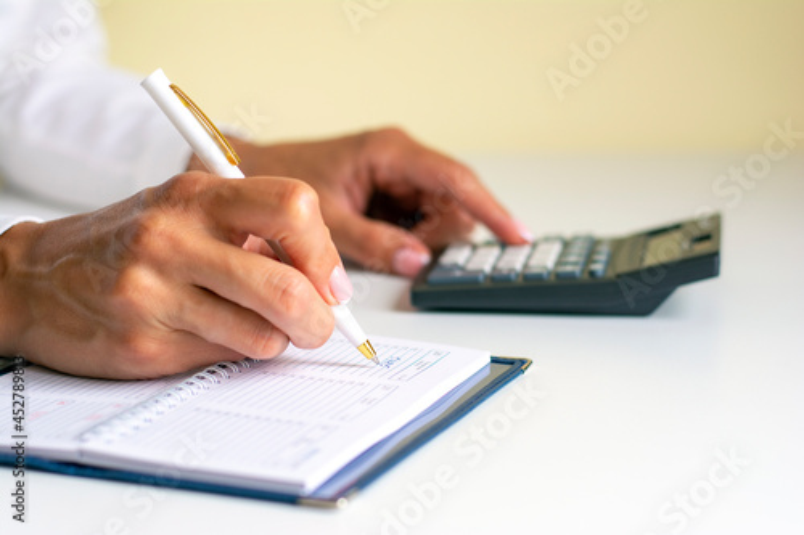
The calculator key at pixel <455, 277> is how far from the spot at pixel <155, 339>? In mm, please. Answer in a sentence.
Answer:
The actual distance between the spot at pixel <155, 339> and the calculator key at pixel <455, 277> is close to 173 mm.
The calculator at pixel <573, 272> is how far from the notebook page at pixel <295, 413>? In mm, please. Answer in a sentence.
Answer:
The actual distance between the notebook page at pixel <295, 413> and the calculator at pixel <573, 272> is close to 186 mm.
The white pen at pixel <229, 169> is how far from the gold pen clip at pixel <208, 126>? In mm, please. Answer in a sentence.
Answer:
The actual distance between the gold pen clip at pixel <208, 126> and the white pen at pixel <229, 169> is close to 17 mm.
